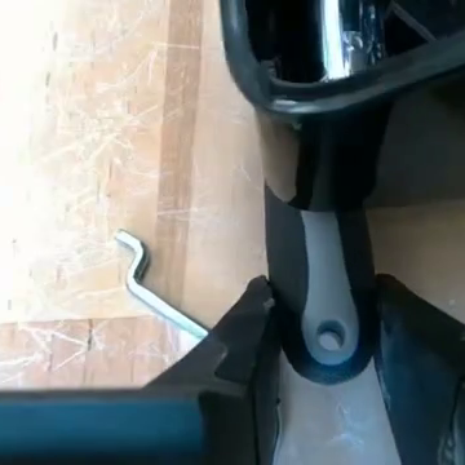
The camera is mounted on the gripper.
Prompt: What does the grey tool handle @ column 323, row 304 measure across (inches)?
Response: I'd say 0.9 in.

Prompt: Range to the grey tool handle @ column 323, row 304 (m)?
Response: 0.089 m or so.

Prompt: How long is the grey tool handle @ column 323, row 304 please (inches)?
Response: Approximately 1.4 in.

